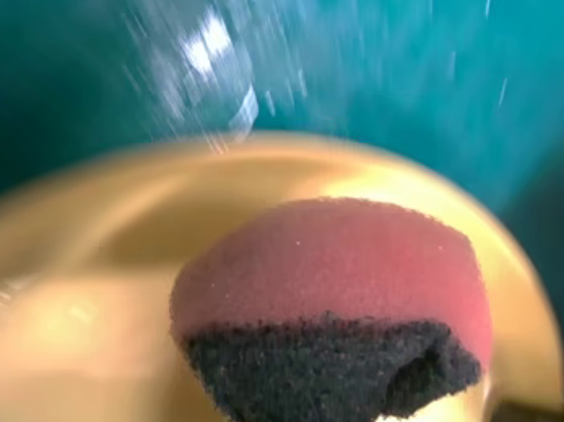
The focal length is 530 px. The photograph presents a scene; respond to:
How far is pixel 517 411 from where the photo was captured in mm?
151

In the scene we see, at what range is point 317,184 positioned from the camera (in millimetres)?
124

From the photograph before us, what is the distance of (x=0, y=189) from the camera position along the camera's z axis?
107mm

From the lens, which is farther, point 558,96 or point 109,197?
point 558,96

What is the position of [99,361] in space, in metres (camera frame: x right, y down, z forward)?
(-0.041, 0.034, 0.120)

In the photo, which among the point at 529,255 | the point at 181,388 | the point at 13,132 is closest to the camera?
the point at 13,132

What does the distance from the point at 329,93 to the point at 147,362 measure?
0.08 meters

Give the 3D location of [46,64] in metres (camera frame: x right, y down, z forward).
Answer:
(-0.045, -0.028, 0.105)

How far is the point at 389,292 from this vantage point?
0.238ft

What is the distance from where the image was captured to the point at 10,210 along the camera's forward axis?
10.8 centimetres

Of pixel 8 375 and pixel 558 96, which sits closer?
pixel 8 375

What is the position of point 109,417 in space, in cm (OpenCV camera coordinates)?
(-4.0, 4.8, 12.3)

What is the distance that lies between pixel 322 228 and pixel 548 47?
0.10 meters

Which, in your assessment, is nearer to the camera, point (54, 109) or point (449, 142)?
point (54, 109)

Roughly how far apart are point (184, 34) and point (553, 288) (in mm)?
132

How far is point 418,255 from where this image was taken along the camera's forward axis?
0.255ft

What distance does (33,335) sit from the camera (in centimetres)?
11.4

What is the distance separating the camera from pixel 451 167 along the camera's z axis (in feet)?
0.46

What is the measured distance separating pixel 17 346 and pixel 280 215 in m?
0.07

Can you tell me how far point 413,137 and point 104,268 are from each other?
8.0 centimetres

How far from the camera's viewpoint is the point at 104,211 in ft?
0.37

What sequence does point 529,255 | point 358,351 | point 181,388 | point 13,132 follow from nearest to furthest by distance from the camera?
1. point 358,351
2. point 13,132
3. point 181,388
4. point 529,255

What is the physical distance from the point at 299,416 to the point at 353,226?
0.03m
